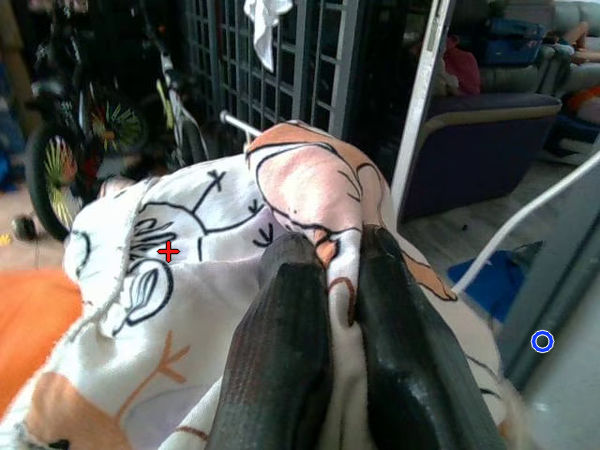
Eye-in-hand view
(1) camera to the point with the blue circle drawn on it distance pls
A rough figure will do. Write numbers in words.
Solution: Sixty-eight centimetres.
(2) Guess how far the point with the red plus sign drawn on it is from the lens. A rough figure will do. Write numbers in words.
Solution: Eleven centimetres.
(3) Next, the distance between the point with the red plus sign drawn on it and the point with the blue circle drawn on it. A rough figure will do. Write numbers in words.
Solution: Seventy-seven centimetres.
